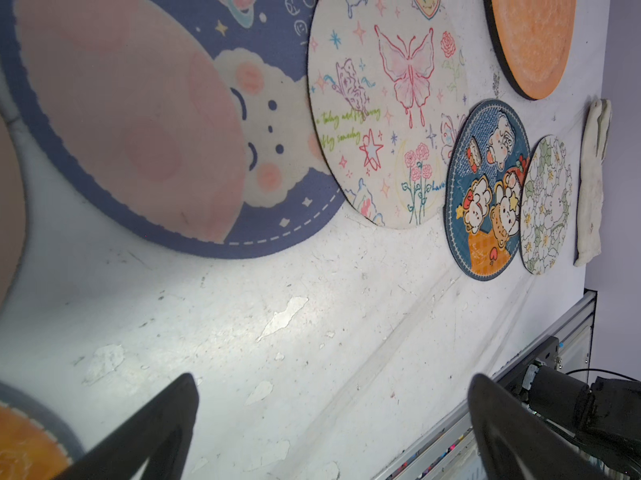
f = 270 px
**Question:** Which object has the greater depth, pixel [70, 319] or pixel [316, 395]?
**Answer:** Pixel [316, 395]

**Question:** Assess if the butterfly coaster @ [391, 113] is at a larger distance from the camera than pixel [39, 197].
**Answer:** Yes

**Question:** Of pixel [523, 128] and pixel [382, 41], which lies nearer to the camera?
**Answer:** Pixel [382, 41]

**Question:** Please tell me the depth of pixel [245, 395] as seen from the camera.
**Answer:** About 16.9 cm

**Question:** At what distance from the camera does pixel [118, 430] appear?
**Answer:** About 7.2 cm

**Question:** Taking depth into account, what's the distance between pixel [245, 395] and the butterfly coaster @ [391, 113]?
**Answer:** About 20.6 cm

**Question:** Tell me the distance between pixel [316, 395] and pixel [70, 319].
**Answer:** About 14.6 cm

